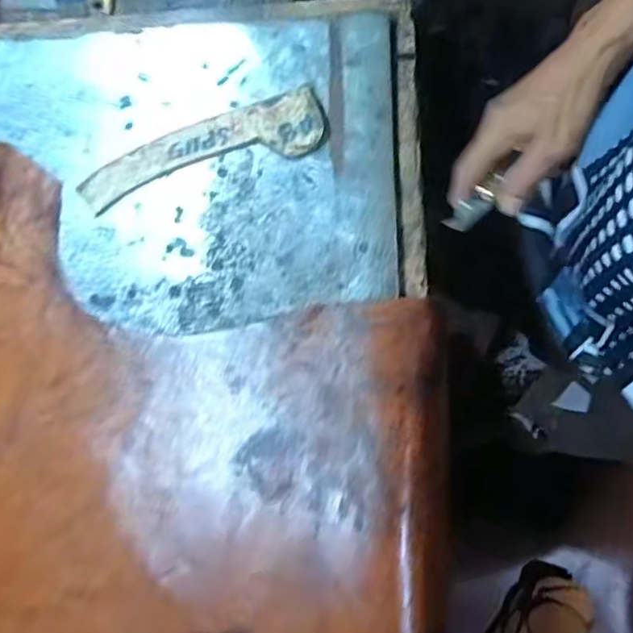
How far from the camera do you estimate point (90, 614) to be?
523 mm

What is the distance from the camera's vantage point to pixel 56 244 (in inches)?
21.34

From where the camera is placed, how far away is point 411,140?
49.5 centimetres

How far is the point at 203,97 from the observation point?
20.74 inches

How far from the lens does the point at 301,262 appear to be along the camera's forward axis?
20.01 inches

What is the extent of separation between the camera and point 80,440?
52.6cm

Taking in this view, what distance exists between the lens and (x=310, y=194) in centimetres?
50.5

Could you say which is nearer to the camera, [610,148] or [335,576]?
[610,148]

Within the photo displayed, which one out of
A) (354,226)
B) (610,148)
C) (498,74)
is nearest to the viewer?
(610,148)

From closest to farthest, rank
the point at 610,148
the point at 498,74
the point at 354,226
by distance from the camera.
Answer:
the point at 610,148 → the point at 354,226 → the point at 498,74

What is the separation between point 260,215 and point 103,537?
275 millimetres

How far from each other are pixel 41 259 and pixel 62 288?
0.032 meters

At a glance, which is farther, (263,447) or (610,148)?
(263,447)

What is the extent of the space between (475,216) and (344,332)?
0.140m

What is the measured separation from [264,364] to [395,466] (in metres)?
0.130

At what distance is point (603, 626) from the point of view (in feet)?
2.365

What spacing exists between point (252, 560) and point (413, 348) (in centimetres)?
20.3

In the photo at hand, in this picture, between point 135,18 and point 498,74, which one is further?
point 498,74

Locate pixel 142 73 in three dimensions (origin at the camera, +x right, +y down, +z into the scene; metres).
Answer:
(-0.152, -0.215, 0.535)

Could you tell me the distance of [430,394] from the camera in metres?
0.504

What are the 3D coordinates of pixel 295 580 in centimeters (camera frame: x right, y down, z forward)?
(-1.3, 19.7, 50.4)

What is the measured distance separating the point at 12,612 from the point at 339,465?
0.270 metres

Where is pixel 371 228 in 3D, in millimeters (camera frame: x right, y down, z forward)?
(46, -73, 495)
